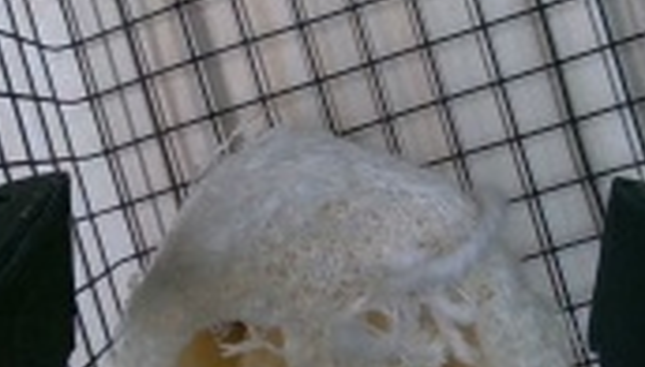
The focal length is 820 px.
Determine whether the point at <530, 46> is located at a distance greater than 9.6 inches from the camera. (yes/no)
no

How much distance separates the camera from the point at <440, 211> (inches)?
Its depth is about 3.3 inches.

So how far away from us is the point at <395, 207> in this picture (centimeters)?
Approximately 8.4 centimeters.

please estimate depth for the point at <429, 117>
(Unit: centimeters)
Around 18.8 centimeters.

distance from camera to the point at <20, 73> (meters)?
0.188 meters from the camera.

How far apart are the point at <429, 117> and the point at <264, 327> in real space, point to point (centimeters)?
Around 10.7 centimeters.

